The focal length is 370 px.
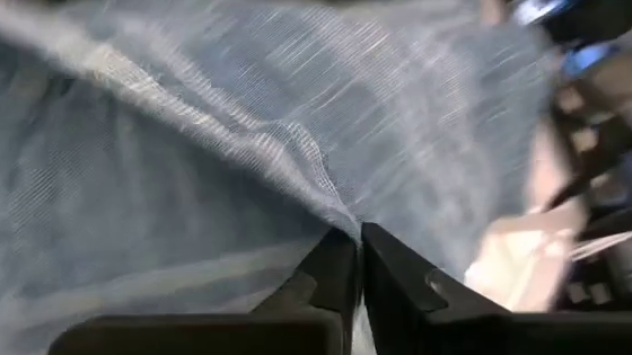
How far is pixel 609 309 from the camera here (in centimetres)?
75.8

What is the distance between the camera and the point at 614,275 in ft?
2.488

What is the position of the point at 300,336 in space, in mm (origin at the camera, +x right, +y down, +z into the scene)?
(-1, 15, 35)

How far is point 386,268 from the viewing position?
7.5 cm

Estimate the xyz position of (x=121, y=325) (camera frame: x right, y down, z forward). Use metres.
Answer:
(-0.019, 0.014, 0.035)

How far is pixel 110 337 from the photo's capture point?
0.036m

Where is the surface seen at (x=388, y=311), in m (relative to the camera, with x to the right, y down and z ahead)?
(0.015, 0.027, 0.074)

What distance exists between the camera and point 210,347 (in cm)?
3.6

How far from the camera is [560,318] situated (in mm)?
34

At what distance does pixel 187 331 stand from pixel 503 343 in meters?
0.031

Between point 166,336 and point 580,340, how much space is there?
0.132ft

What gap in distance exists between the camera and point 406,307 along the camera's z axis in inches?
2.46

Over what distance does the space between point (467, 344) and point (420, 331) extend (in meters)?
0.016

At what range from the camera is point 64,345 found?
0.036 m

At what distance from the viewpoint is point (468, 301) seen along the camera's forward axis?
6.0 cm
